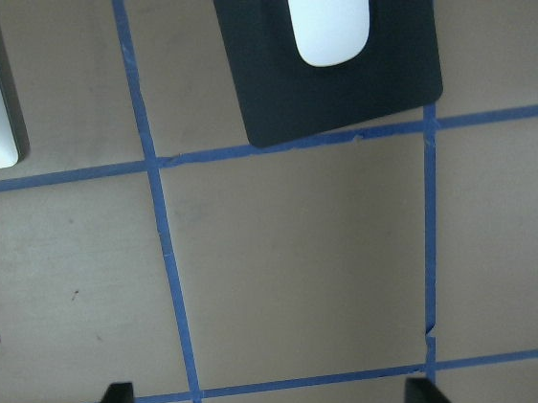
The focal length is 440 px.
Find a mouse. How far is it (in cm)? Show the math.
Position in the image: (330, 28)
Edges: (293, 33), (369, 33)
Apparent size = 369 − 293 = 76 px
Physical size ≈ 5.9 cm
Depth = focal length × physical size / apparent size = 440 × 5.9 / 76 = 34.2 cm
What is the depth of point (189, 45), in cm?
35.5
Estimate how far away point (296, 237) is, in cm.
40.4
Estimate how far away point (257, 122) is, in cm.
37.2
